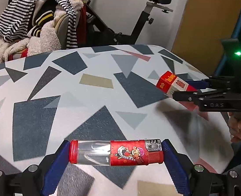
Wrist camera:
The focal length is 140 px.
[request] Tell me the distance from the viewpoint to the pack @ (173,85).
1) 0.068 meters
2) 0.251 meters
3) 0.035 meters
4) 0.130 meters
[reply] 2) 0.251 meters
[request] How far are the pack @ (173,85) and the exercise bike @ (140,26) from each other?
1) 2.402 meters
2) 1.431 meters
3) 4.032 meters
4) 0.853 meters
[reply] 4) 0.853 meters
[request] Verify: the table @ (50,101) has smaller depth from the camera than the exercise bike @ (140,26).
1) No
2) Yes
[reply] 2) Yes
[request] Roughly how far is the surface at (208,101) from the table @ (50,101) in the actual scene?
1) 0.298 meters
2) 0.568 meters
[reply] 1) 0.298 meters
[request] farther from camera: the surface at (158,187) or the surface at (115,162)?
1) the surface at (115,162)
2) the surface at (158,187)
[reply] 2) the surface at (158,187)
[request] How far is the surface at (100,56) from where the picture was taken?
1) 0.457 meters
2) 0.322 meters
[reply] 1) 0.457 meters
